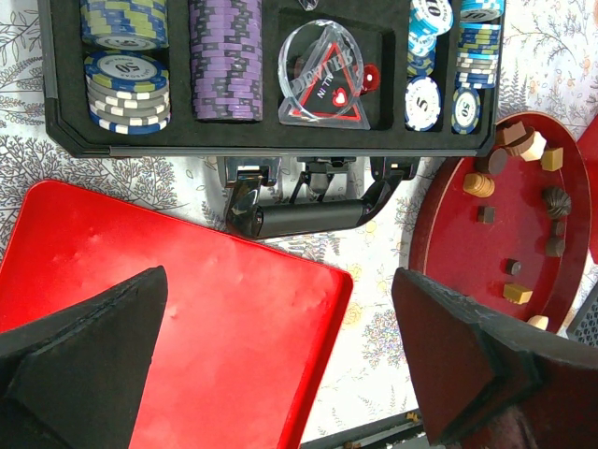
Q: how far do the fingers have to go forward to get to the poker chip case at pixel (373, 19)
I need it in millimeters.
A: 193
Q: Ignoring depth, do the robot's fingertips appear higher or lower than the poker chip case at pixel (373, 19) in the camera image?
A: Lower
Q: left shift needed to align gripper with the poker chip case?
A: No
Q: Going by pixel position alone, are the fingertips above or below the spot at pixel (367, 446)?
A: Above
